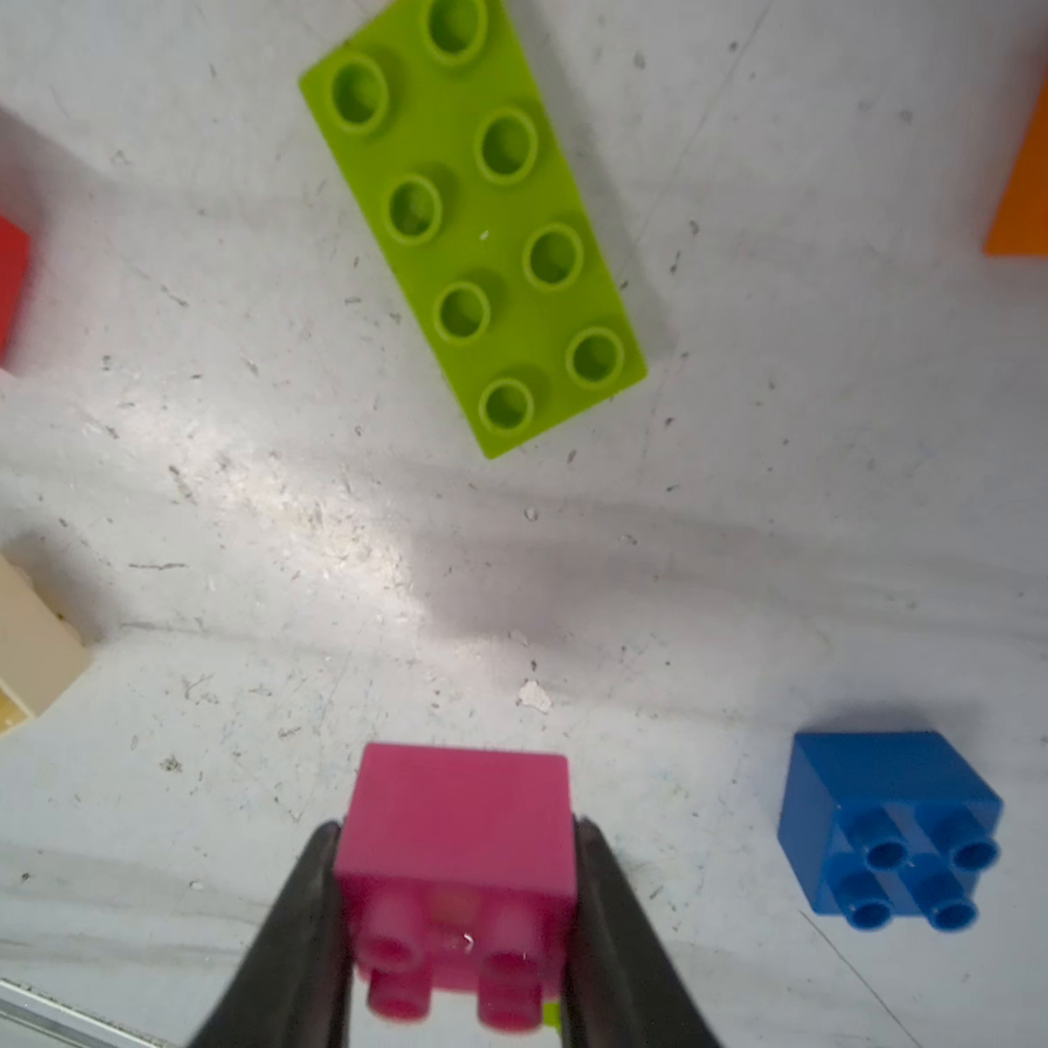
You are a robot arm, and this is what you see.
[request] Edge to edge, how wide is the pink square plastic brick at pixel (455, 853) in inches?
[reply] 1.2in
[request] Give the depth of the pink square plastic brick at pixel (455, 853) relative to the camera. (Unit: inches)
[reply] About 3.0in from the camera.
